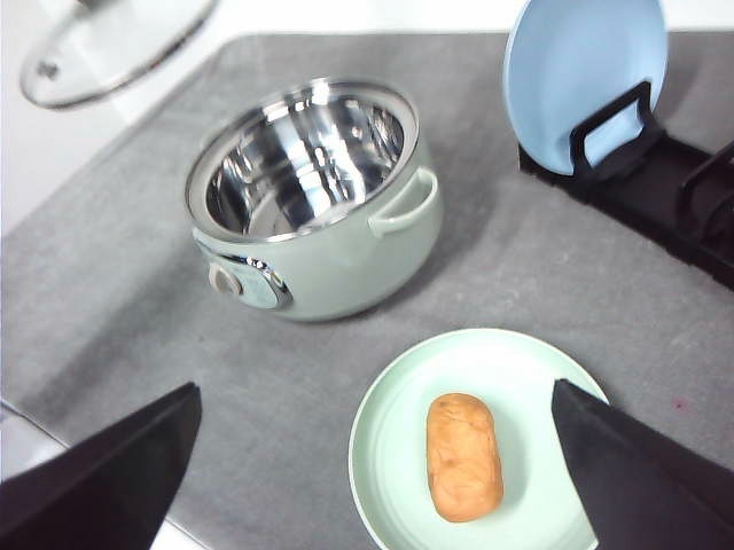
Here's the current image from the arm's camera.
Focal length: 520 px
- To bring the blue plate near column 577, row 54 to the potato, is the motion to the right or to the left in the image?
- left
- In the camera image, is the blue plate near column 577, row 54 up or down from the pale green plate near column 506, row 367?
- up
- Is the width of the potato greater than 0.023 m? True or false?
- true
- With respect to the blue plate near column 577, row 54, where is the potato in depth from the camera: closer or farther?
- closer
- can you tell me if the potato is down or up from the blue plate near column 577, row 54 in the picture?
- down
- Toward which side of the image, left or right, must the pale green plate near column 506, row 367 move to be horizontally centred?
- left
